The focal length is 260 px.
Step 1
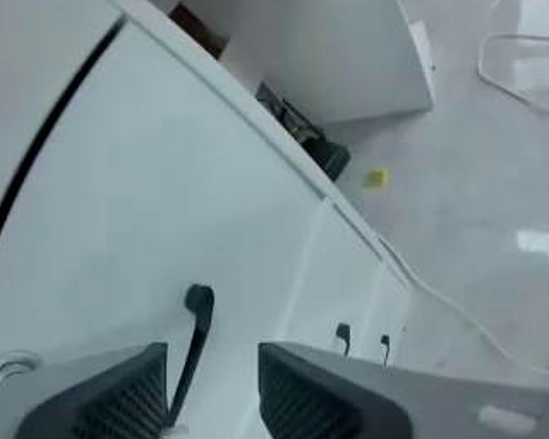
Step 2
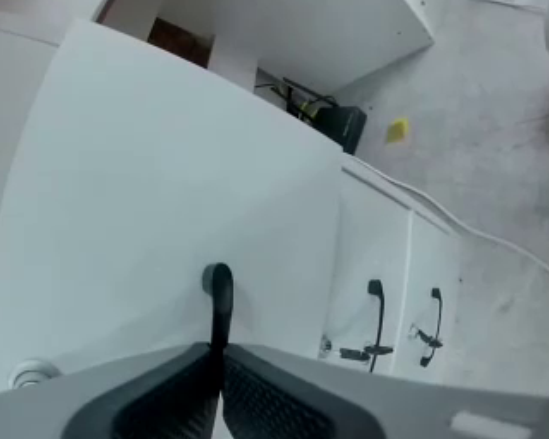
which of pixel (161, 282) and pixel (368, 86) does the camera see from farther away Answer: Pixel (368, 86).
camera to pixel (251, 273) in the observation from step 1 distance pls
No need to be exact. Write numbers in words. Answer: Fifteen centimetres.
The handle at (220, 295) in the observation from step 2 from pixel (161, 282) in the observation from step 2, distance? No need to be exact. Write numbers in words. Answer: Three centimetres.
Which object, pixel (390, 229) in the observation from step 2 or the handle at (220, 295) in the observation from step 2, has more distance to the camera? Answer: Pixel (390, 229) in the observation from step 2.
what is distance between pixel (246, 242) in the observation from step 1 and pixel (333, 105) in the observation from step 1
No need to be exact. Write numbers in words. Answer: Eighty centimetres.
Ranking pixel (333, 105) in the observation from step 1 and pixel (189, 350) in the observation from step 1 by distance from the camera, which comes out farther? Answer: Pixel (333, 105) in the observation from step 1.
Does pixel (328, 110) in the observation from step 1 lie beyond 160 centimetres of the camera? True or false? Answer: False.
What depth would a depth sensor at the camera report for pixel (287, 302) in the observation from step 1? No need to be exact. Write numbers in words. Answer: Eighteen centimetres.
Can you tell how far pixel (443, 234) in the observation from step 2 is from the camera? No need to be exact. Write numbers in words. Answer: Forty-two centimetres.
